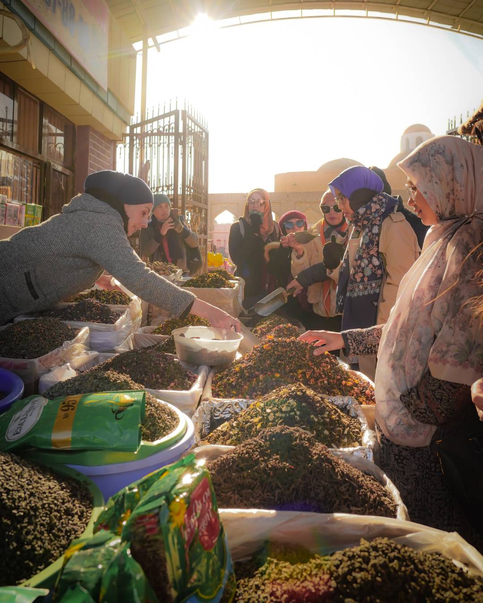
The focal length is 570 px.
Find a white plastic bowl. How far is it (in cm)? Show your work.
Position in the image: (206, 345)
Endpoints: (174, 344), (238, 346)
Size in the image = sqrt((238 - 174)^2 + (346 - 344)^2) = 64 px
Physical size: about 22.9 cm
Distance from the camera = focal length * physical size / size in the image = 570 * 22.9 / 64 = 204.0 cm
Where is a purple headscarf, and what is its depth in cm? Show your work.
Position in the image: (356, 181)
Endpoints: (328, 183), (381, 179)
Size in the image = sqrt((381 - 328)^2 + (183 - 179)^2) = 53 px
Physical size: about 22.8 cm
Distance from the camera = focal length * physical size / size in the image = 570 * 22.8 / 53 = 245.2 cm
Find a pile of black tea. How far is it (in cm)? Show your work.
Position in the image: (294, 477)
Endpoints: (209, 462), (391, 497)
Size in the image = sqrt((391 - 209)^2 + (497 - 462)^2) = 185 px
Physical size: about 42.2 cm
Distance from the camera = focal length * physical size / size in the image = 570 * 42.2 / 185 = 130.0 cm
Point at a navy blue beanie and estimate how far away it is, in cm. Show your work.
Position in the image: (117, 188)
Endpoints: (84, 182), (152, 195)
Size in the image = sqrt((152 - 84)^2 + (195 - 182)^2) = 69 px
Physical size: about 25.3 cm
Distance from the camera = focal length * physical size / size in the image = 570 * 25.3 / 69 = 209.0 cm
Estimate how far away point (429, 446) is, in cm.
150.6
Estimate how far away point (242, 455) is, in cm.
133.6
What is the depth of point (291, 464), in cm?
130.2
